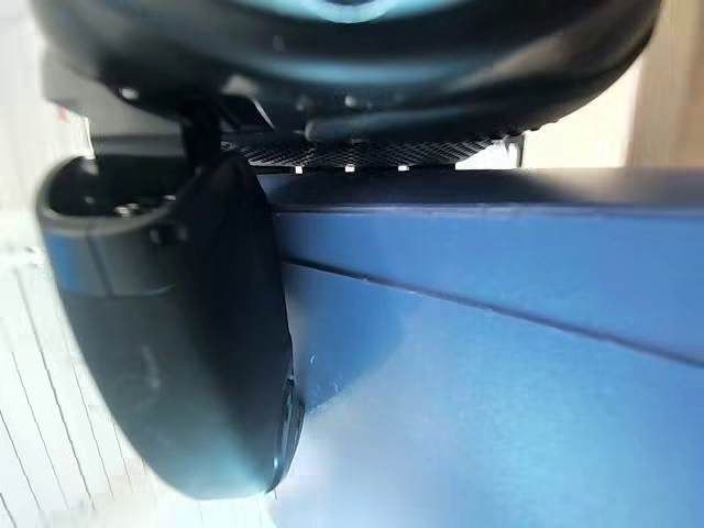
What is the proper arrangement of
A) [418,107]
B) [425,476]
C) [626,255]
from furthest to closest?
[425,476], [418,107], [626,255]

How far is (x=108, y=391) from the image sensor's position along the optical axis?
0.175ft

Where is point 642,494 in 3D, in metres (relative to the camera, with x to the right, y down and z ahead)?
(0.054, 0.043, 0.062)

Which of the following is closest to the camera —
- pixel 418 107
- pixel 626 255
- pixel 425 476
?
pixel 626 255

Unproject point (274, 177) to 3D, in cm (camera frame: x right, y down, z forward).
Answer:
(-2.6, -2.8, 10.3)

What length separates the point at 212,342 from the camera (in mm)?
54

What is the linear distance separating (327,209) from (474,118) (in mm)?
36

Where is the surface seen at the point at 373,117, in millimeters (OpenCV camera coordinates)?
(3, -29, 64)

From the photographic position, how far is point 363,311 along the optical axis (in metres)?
0.087

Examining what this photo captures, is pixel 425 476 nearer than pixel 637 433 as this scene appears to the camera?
No

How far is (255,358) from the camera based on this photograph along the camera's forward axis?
69 millimetres

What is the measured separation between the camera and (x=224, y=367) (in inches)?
2.28

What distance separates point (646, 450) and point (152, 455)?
9.6cm

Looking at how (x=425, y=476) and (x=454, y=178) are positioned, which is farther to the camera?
(x=425, y=476)

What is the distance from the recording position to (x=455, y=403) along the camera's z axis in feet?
0.233

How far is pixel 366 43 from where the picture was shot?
0.163 feet

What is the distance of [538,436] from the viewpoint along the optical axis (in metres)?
0.080

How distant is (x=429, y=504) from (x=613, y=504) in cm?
5.8

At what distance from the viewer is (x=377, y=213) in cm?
6.8

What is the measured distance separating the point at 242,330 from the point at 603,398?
7.1cm

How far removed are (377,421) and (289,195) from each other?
0.060 meters
